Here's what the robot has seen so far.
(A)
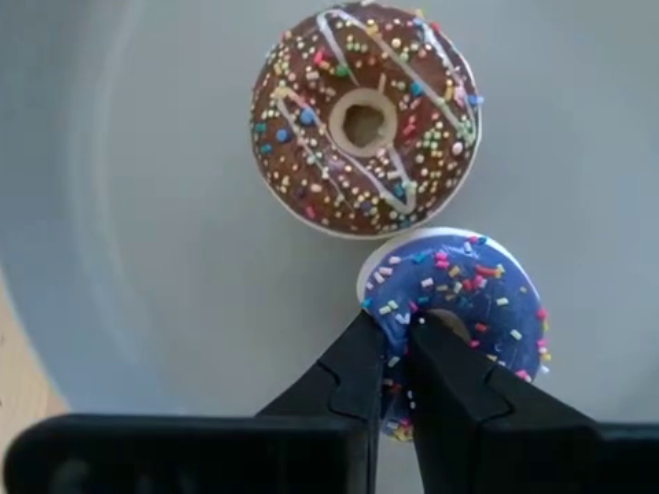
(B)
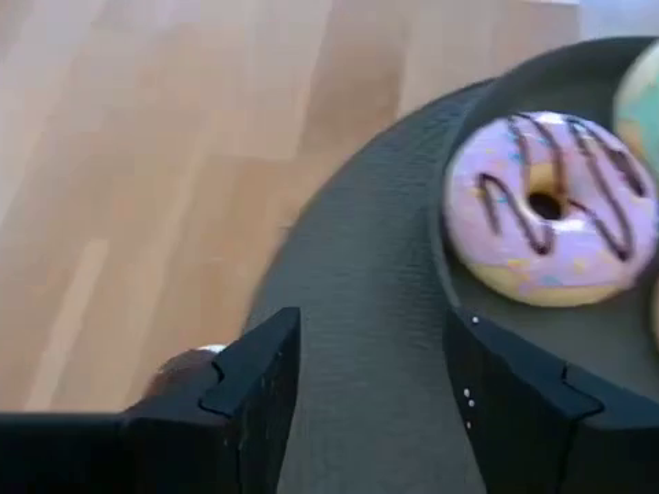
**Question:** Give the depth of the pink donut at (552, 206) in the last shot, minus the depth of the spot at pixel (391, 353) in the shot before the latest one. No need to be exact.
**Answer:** 8 cm

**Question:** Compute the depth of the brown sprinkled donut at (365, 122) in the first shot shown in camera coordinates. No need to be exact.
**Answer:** 9 cm

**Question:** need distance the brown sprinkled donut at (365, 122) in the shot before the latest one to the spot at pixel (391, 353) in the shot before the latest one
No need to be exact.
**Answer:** 5 cm

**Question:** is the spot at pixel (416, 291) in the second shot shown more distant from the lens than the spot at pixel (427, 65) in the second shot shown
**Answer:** no

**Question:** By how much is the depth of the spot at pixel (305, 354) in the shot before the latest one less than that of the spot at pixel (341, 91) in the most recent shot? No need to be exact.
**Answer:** 13 cm

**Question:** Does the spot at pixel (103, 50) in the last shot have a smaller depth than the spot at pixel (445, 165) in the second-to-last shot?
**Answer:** no

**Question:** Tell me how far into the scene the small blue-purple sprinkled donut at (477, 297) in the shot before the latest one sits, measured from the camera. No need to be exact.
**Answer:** 9 cm

